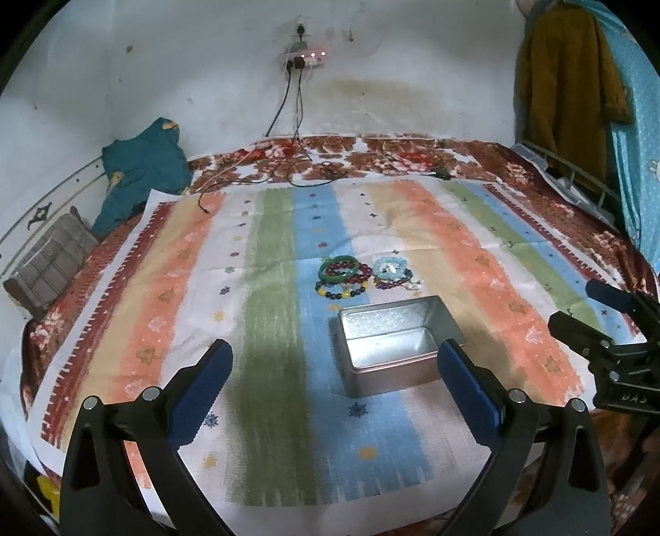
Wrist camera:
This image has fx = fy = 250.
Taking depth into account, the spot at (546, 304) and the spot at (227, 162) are 112.6 centimetres apart.
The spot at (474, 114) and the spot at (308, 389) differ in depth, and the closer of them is the spot at (308, 389).
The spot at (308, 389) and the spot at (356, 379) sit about 7.4 centimetres from each other.
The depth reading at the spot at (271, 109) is 89.3 centimetres.
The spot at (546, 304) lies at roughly 37.4 centimetres from the camera.
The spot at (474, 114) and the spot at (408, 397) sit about 132.8 centimetres from each other.
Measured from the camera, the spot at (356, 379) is 25.0 centimetres away.
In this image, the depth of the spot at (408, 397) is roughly 27.4 centimetres.
